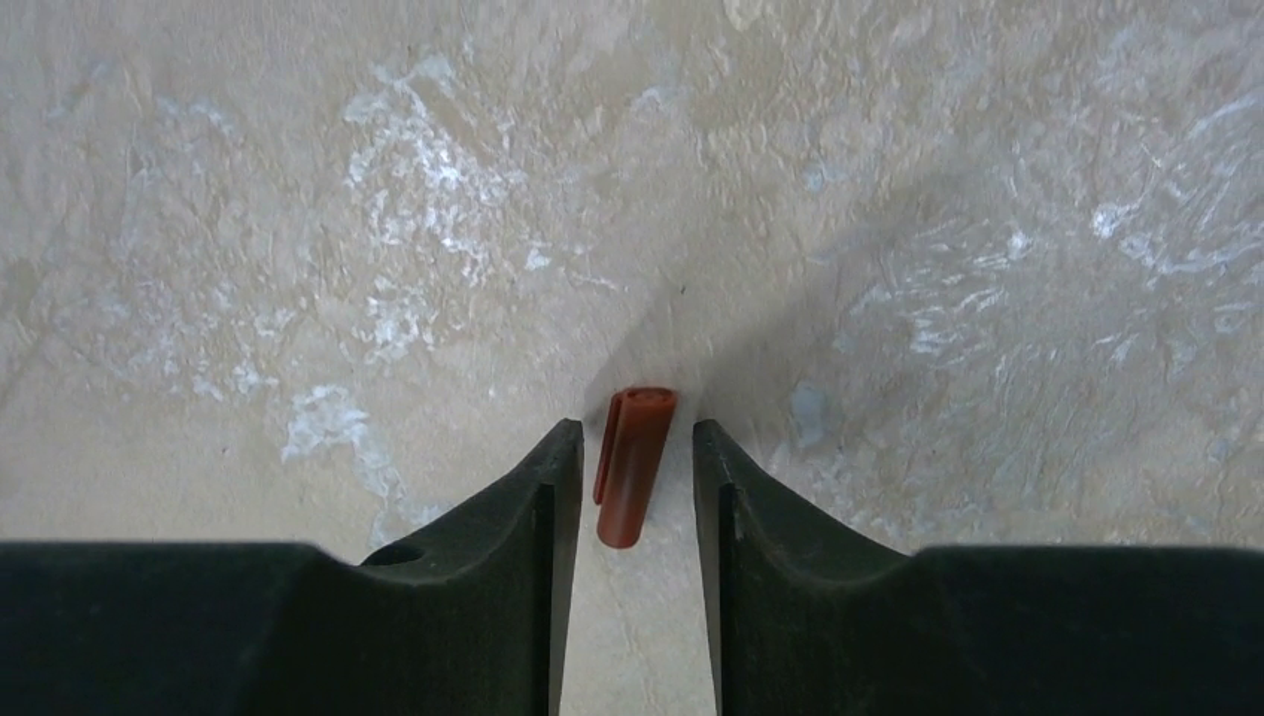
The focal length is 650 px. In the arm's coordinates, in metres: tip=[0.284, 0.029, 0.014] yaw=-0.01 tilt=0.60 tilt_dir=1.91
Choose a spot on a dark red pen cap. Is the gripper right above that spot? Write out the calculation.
Dark red pen cap: at (643, 406)
Spot straight below the gripper: (637, 435)
Error right in the picture: about 0.002 m
Error up in the picture: about 0.008 m
Picture right, in the arm's axes = (cos(yaw), sin(yaw)) = (cos(-0.01), sin(-0.01)) = (1.000, -0.010)
Picture up, in the arm's axes = (-sin(yaw), cos(yaw)) = (0.010, 1.000)
Move = error right * picture right + error up * picture up = 0.002 * (1.000, -0.010) + 0.008 * (0.010, 1.000) = (0.002, 0.008) m
Goal = tip + move = (0.284, 0.029) + (0.002, 0.008) = (0.286, 0.037) m
Distance to move = sqrt(0.002^2 + 0.008^2) = 0.008 m
Lined up (within 0.02 m)? 0.008 < 0.02, so yes
